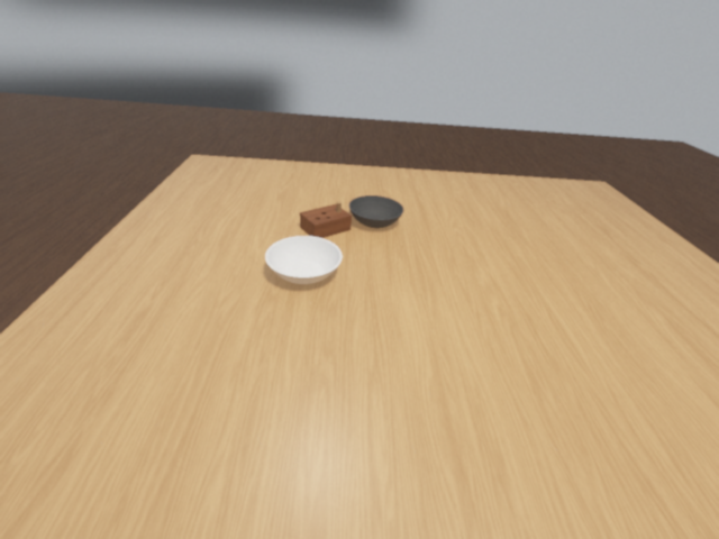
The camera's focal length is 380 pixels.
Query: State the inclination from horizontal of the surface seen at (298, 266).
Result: 1 deg
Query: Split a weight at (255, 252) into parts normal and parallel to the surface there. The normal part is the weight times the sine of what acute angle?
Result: 90 deg
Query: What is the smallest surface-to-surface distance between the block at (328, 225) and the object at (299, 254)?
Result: 4.6 centimeters
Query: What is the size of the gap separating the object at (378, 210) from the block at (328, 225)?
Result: 0.7 centimeters
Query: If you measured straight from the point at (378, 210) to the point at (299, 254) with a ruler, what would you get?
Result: 23.5 centimeters
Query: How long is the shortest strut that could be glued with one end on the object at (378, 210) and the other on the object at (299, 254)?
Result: 11.1 centimeters
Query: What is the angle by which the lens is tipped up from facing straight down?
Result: 55 deg
